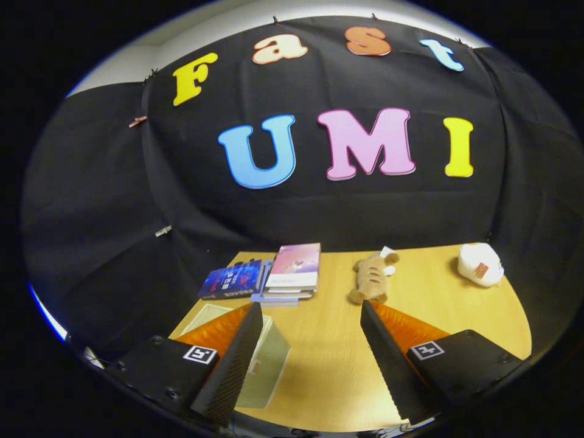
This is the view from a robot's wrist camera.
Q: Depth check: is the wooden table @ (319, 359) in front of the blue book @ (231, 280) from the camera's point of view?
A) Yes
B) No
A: A
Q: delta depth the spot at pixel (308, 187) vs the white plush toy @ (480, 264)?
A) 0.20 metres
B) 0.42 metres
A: B
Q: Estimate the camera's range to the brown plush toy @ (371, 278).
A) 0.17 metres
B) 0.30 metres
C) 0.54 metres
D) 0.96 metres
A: C
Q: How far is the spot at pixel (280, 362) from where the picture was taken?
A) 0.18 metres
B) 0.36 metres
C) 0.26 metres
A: B
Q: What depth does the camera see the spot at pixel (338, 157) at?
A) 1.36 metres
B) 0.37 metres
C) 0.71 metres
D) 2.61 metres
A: C
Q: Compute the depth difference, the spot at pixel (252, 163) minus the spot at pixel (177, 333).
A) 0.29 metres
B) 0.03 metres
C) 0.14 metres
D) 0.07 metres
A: A
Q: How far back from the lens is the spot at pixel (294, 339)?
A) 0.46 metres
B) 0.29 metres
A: A
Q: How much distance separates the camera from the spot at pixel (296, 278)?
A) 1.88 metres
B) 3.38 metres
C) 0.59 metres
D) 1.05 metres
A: C
